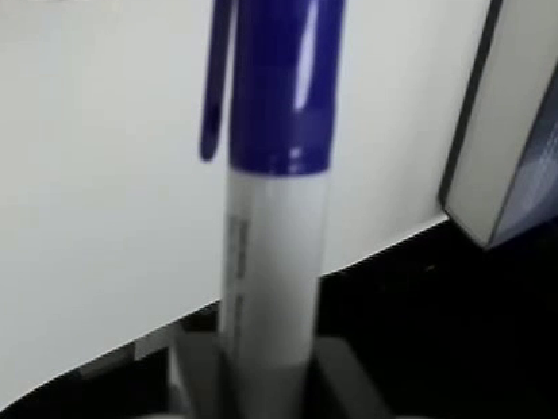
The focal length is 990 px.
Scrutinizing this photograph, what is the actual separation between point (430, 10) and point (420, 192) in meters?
0.140

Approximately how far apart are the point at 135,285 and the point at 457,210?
195mm

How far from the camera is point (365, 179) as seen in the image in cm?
52.6

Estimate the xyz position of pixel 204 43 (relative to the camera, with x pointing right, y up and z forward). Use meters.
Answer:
(-0.029, 0.063, 0.383)

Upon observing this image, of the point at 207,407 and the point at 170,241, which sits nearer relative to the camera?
the point at 207,407

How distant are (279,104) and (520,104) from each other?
37.1 cm

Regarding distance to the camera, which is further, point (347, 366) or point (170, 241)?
point (170, 241)

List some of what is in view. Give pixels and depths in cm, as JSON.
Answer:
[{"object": "tilted marker", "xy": [287, 53], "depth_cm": 13.6}]

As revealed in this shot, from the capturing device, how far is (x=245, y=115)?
0.463 ft

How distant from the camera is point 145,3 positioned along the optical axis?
1.157 ft

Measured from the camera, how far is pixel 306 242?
5.85 inches

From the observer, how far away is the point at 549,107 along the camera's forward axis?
48.0 cm

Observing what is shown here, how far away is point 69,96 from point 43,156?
1.12 inches

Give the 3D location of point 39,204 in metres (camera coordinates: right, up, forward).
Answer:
(-0.097, 0.002, 0.395)

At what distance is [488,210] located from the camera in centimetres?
54.7

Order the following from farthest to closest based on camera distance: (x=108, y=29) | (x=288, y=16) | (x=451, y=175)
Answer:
1. (x=451, y=175)
2. (x=108, y=29)
3. (x=288, y=16)

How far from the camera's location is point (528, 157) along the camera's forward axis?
508mm

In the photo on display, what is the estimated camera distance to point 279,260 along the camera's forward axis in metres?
0.148
